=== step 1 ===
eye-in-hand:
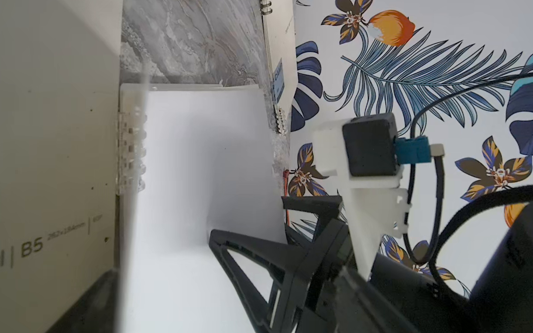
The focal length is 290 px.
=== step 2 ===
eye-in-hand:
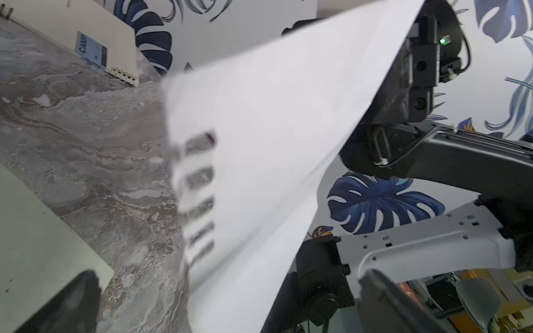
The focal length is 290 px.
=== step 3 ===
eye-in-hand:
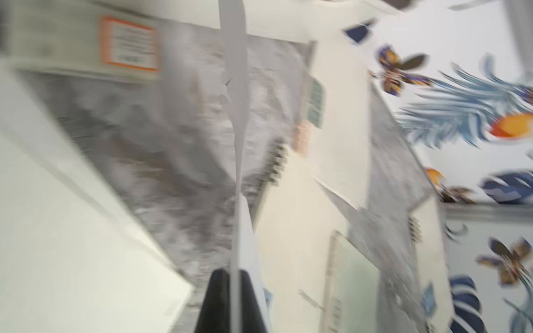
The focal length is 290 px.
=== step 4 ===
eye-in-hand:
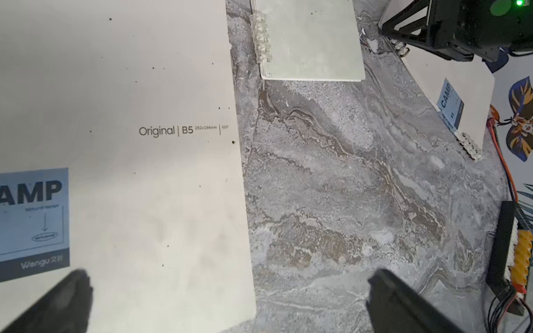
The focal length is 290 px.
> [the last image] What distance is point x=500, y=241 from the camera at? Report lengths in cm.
49.1
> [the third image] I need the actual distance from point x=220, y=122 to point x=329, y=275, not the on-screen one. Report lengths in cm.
24.6
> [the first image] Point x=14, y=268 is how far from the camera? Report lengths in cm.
11.5
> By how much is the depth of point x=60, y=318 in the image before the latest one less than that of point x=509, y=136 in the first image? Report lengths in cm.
41.2
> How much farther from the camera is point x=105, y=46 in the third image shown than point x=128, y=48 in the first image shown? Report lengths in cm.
2.8
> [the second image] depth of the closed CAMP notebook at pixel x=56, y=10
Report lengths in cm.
42.5
